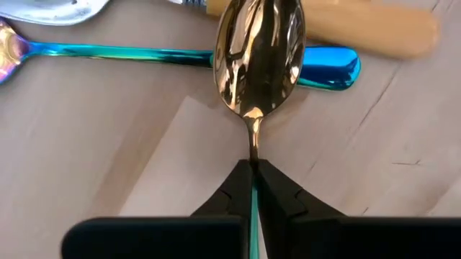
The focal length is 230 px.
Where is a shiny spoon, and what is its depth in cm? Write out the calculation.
Position in the image: (258, 58)
Edges: (215, 75), (292, 89)
Size in the image = √((292 - 215)² + (89 - 75)²) = 78 px
Actual size ≈ 3.2 cm
Distance from the camera = focal length · actual size / size in the image = 230 · 3.2 / 78 = 9.4 cm
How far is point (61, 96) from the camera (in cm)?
9.9
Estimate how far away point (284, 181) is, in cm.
8.2
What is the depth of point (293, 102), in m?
0.107
